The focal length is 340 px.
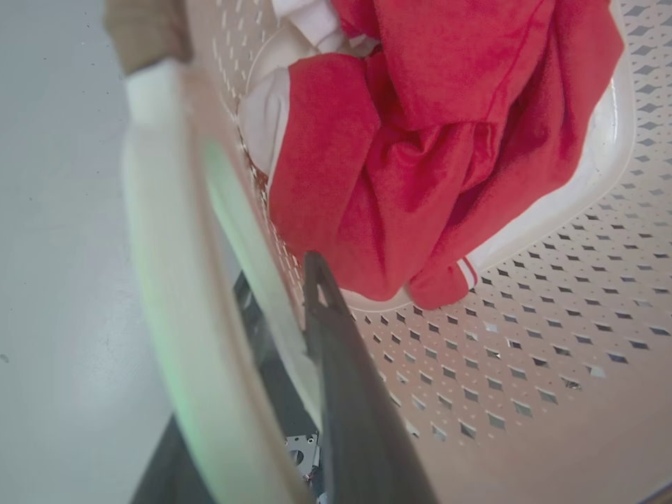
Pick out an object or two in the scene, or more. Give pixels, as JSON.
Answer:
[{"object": "white loop handle", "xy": [162, 246]}]

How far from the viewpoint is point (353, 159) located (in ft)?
0.54

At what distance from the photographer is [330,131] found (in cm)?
16.3

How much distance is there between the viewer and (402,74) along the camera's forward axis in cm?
15.1

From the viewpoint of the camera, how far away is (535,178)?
18.7cm

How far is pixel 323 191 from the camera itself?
16.6cm

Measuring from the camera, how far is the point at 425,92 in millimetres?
153

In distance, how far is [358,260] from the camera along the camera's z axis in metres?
0.19

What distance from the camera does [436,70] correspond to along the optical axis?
0.497ft
